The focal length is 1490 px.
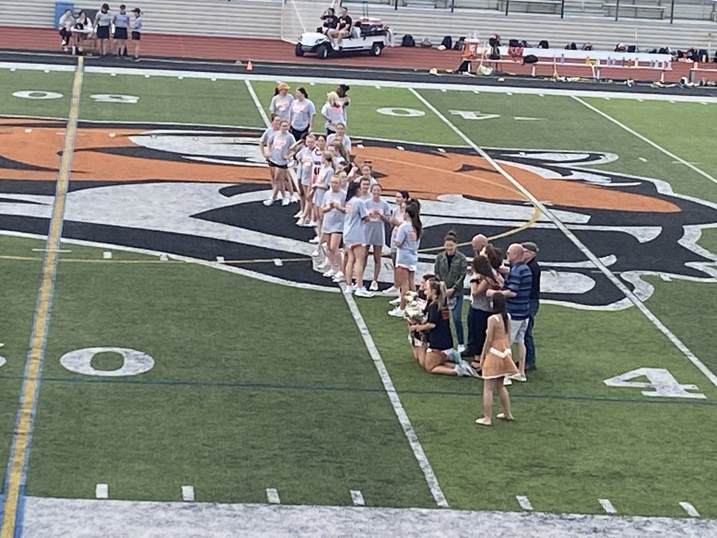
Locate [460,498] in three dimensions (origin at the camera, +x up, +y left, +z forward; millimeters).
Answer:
(-1980, -880, 12891)

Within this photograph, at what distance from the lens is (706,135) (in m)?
36.4

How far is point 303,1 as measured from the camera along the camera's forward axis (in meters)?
55.2

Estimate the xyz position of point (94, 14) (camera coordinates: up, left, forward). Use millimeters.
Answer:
(8606, 8929, 50500)

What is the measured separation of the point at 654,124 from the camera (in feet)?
124

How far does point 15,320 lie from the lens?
17.4m

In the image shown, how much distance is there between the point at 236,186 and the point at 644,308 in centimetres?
914

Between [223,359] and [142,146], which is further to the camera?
[142,146]

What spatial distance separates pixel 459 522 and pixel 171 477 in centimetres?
253

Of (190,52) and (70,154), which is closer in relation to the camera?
(70,154)

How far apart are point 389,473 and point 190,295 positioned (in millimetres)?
6273

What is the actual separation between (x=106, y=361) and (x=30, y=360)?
0.80 meters

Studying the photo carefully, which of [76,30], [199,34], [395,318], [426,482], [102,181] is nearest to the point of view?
[426,482]

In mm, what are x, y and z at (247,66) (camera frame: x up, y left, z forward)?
(6024, 3319, 44438)

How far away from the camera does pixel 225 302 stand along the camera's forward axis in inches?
739

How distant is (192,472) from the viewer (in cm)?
1308

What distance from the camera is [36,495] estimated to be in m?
12.4

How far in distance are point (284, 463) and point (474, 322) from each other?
4068 millimetres

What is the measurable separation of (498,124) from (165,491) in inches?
962

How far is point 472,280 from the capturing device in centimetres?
1650

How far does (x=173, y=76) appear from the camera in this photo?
4116cm

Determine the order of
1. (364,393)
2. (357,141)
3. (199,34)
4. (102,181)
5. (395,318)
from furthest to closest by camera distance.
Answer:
(199,34), (357,141), (102,181), (395,318), (364,393)

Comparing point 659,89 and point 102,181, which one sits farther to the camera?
point 659,89
